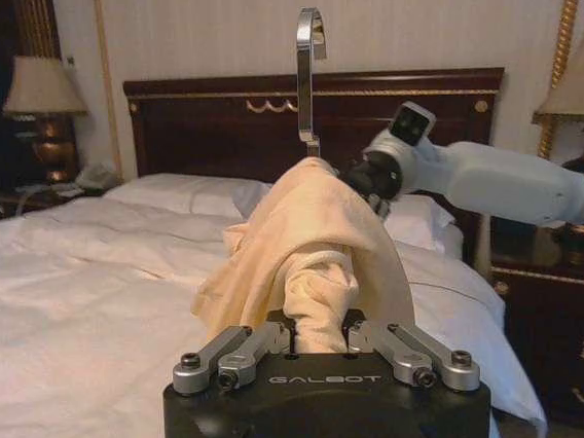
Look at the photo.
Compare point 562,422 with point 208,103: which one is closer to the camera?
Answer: point 562,422
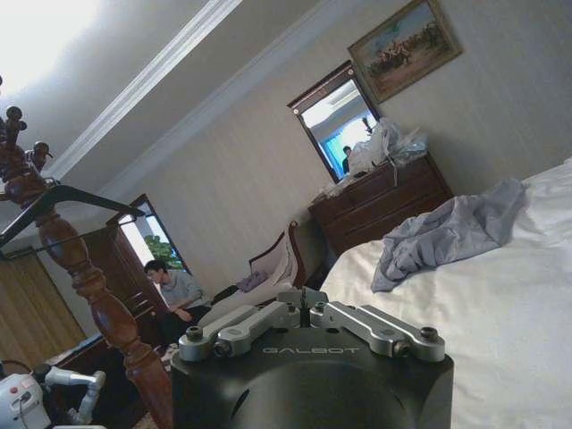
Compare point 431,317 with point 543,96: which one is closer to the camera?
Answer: point 431,317
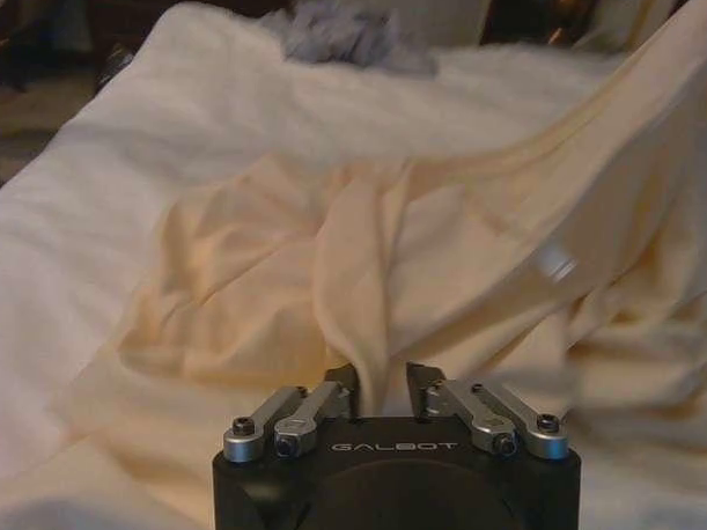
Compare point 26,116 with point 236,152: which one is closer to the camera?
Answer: point 236,152
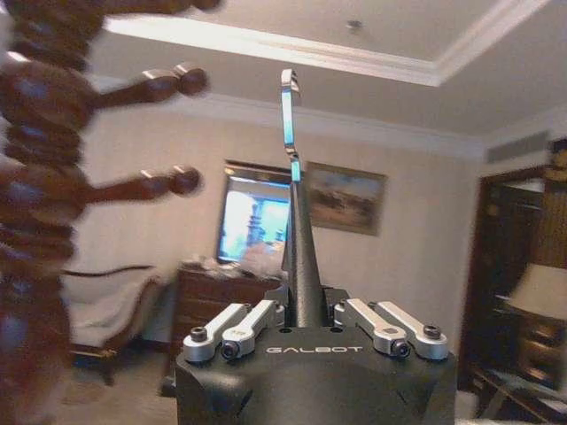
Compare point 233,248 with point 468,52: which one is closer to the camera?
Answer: point 468,52
